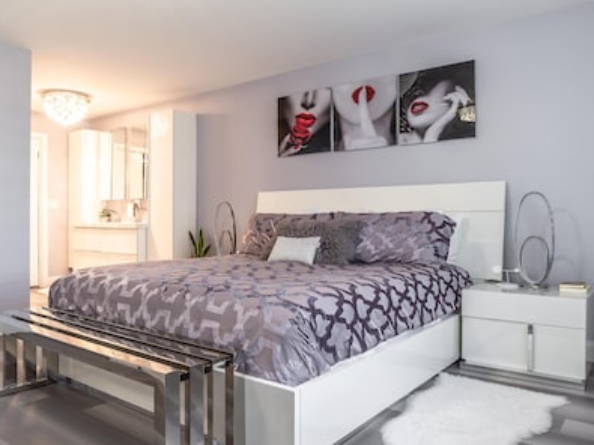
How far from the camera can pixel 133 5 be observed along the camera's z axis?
3.32 metres

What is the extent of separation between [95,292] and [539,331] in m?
2.59

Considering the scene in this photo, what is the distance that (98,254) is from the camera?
6231mm

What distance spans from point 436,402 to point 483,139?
6.62 feet

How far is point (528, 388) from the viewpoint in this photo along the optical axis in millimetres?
2919

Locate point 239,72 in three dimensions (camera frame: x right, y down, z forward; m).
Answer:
(-0.56, -1.47, 4.93)

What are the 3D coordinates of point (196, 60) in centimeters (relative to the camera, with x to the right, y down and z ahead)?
(-91, -146, 452)

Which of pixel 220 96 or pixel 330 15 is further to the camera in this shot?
pixel 220 96

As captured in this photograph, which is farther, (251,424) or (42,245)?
(42,245)

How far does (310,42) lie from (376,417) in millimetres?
2896

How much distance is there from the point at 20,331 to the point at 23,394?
22.3 inches

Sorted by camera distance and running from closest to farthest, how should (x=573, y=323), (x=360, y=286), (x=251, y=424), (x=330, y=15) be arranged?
(x=251, y=424) → (x=360, y=286) → (x=573, y=323) → (x=330, y=15)

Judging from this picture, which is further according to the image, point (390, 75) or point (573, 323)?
point (390, 75)

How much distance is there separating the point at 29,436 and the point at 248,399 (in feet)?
3.47

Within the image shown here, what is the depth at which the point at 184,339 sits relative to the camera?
2282 millimetres

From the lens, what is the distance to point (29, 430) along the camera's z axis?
234cm

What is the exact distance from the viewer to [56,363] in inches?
117

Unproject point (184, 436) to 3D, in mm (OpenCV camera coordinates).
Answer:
(-421, 796, 1924)

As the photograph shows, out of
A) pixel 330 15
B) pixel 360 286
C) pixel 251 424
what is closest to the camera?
pixel 251 424

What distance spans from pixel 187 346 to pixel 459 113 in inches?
108

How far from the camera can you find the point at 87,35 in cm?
387

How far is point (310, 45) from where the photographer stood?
416 centimetres

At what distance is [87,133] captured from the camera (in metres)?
6.86
